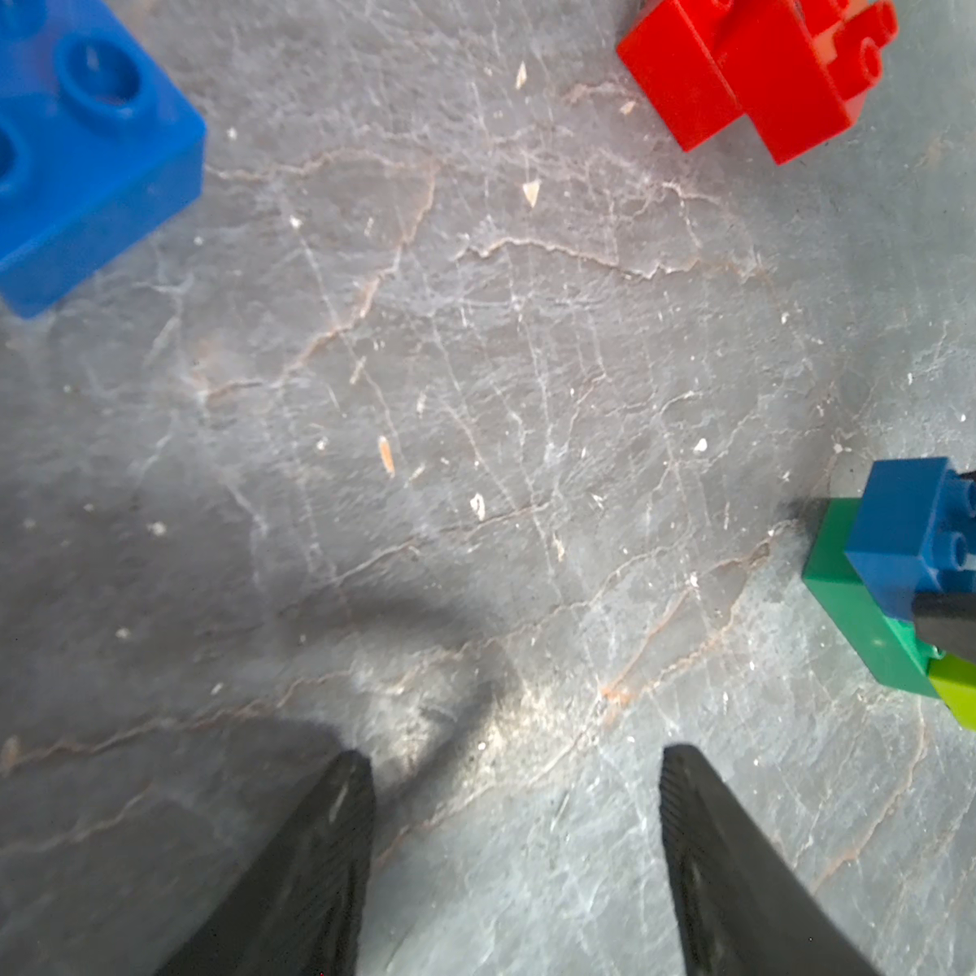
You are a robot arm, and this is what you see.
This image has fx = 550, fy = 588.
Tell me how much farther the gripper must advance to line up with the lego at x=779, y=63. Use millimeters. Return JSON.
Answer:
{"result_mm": 89}
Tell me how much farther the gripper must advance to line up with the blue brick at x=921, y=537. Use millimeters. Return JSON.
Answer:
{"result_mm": 60}
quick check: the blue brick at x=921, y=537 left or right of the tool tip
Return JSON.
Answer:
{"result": "right"}
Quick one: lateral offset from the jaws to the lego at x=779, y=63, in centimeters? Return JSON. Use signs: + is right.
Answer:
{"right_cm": 6.2}
